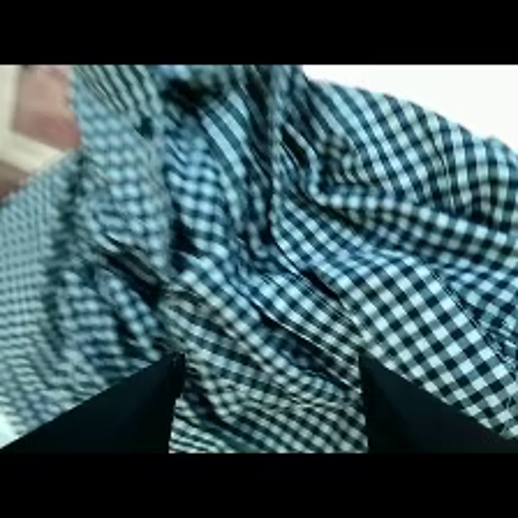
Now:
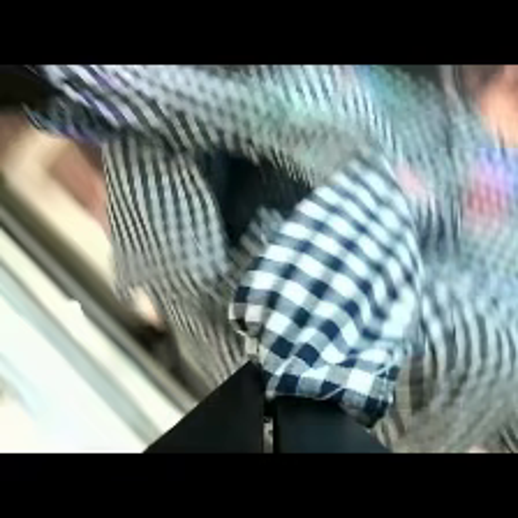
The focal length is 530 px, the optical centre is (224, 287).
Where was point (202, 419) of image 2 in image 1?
on the gripper
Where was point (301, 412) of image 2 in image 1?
on the gripper
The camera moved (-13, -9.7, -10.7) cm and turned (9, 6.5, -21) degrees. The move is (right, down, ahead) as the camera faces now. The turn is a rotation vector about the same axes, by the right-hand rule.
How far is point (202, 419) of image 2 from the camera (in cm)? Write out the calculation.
Same point in image 1: it moves with the camera, so can't triangulate
Depth ≈ 11.6 cm
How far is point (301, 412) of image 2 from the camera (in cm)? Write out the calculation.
Same point in image 1: it moves with the camera, so can't triangulate
Depth ≈ 12.1 cm
